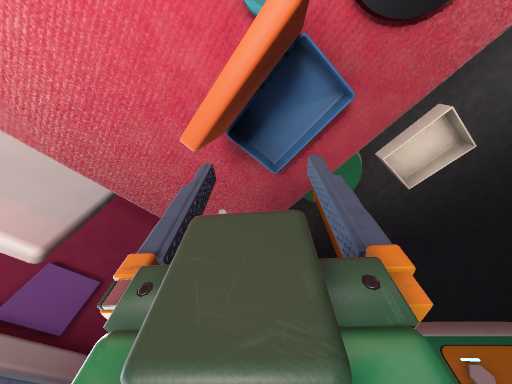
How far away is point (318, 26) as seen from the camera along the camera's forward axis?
276mm

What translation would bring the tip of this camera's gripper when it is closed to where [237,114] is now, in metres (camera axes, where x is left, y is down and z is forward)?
(0.032, -0.096, 0.122)

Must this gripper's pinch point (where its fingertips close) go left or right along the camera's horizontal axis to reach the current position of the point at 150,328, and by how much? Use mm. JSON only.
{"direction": "left", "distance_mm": 20}

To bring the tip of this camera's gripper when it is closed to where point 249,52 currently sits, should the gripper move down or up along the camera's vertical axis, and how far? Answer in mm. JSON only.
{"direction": "up", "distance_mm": 100}

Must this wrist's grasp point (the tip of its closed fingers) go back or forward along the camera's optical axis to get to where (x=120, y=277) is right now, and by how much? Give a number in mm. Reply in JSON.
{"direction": "back", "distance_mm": 94}

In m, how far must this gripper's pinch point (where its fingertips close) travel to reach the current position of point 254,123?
0.21

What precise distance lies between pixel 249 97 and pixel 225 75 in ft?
0.32

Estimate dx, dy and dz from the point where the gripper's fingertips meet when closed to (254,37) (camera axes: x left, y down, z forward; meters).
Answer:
(0.005, -0.109, -0.007)

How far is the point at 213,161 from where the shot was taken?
0.40 metres

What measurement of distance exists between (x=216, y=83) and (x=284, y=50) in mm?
119

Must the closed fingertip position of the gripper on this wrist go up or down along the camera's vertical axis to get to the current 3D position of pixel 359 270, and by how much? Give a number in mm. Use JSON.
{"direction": "down", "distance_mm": 45}

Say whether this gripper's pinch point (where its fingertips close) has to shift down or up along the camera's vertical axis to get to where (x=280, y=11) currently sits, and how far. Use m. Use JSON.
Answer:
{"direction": "up", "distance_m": 0.122}

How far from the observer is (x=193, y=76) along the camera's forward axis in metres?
0.31

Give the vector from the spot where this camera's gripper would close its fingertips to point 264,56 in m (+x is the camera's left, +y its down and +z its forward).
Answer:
(-0.004, -0.101, 0.004)

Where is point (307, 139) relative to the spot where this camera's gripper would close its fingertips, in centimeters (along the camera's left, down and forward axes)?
(-8.6, -7.0, 16.5)

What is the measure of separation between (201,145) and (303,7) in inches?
6.22

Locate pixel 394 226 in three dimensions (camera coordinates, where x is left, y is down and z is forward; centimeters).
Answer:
(-105.6, 26.3, 145.5)

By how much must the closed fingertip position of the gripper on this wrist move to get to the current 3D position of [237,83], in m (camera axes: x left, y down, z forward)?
(0.021, -0.081, 0.011)

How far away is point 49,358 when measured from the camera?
1.756 feet

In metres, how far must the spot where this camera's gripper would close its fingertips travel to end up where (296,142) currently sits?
0.22
